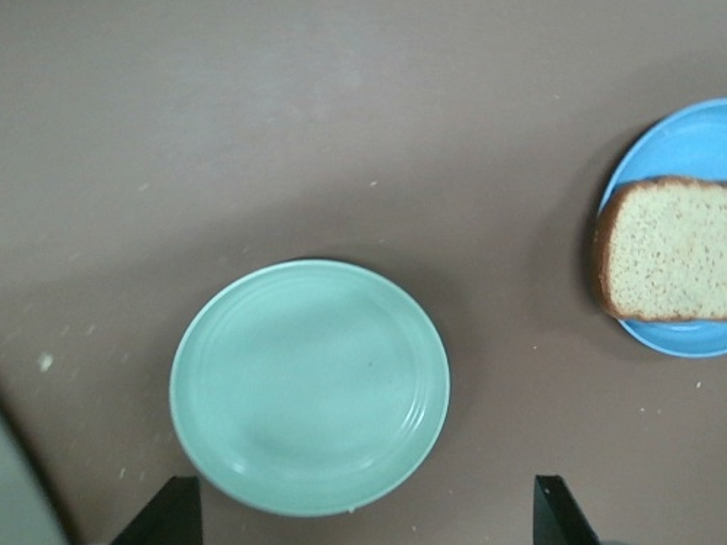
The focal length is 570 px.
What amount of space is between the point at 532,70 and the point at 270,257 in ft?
0.749

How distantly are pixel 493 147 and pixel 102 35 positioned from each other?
0.875 feet

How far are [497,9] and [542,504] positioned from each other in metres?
0.345

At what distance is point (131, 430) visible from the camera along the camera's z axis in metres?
0.428

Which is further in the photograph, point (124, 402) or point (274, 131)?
point (124, 402)

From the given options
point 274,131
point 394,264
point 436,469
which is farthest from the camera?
point 436,469

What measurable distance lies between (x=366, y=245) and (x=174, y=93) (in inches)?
6.39

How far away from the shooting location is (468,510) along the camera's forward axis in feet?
1.540

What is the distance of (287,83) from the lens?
38.2 centimetres

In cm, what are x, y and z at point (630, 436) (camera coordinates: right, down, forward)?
(22.9, 14.1, 46.6)

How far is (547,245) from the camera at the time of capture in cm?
42.2

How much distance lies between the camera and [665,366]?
17.88 inches

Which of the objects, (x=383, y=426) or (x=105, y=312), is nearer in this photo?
(x=105, y=312)

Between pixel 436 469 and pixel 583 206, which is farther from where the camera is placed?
pixel 436 469

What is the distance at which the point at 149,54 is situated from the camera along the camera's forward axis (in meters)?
0.371

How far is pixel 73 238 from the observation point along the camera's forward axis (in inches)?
15.50

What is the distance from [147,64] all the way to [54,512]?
0.323 meters

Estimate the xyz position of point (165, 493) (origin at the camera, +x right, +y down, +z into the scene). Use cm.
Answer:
(-4.9, 5.5, 14.2)

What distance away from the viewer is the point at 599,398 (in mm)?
456

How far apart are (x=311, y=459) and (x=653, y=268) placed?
29.2cm

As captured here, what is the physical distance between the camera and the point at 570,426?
45.9 centimetres

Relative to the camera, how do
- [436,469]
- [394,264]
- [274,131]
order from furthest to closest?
[436,469] > [394,264] > [274,131]

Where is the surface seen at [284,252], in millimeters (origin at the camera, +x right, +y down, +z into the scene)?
(-55, -14, 407)
